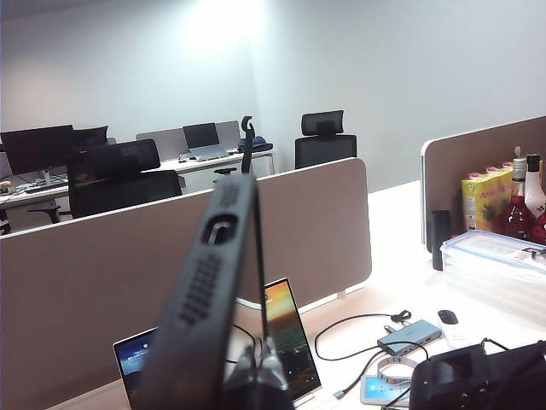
Input: Nearer to camera: the point at (294, 116), or the point at (444, 182)?
Output: point at (444, 182)
Input: Where along the depth axis is the point at (83, 311), counting from the camera (feet)? Leave out the unit.
Output: 2.2
Input: What depth does the camera see the point at (139, 26) at (feet)? Leave out the unit.
Output: 14.5
